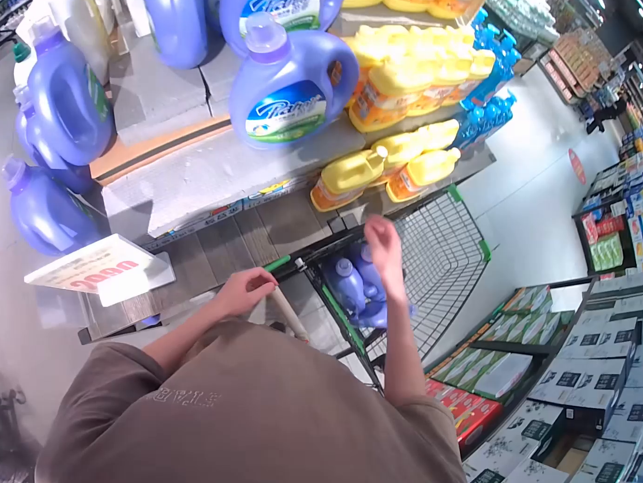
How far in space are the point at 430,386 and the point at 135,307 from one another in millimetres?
1452

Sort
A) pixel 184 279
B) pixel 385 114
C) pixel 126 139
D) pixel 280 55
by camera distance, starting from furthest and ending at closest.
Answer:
pixel 184 279
pixel 385 114
pixel 126 139
pixel 280 55

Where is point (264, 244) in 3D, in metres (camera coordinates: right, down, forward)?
(-0.144, 0.007, 0.716)

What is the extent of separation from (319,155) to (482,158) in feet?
2.584

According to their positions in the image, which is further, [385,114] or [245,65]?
[385,114]

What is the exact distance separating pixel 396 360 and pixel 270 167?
0.430 m

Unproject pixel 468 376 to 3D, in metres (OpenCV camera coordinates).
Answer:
(0.780, 0.671, 1.223)

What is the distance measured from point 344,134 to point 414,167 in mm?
191

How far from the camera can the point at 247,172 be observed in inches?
20.84

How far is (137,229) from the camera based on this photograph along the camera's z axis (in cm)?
46.0

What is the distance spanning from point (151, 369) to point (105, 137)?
42.8 cm

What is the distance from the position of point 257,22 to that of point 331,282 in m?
0.867

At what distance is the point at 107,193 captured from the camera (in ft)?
1.488

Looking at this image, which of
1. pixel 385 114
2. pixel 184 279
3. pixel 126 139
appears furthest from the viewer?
pixel 184 279

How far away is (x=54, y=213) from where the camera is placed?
324mm

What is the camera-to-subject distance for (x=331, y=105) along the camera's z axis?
19.72 inches

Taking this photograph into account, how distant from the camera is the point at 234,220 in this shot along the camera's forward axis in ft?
2.347

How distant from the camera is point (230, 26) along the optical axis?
1.141 ft

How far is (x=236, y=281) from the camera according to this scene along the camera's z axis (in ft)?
1.670

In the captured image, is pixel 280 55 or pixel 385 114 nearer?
pixel 280 55

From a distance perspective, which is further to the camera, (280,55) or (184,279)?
(184,279)

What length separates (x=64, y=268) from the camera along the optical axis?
0.331 m

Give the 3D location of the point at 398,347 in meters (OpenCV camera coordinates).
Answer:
(0.141, 0.185, 0.474)
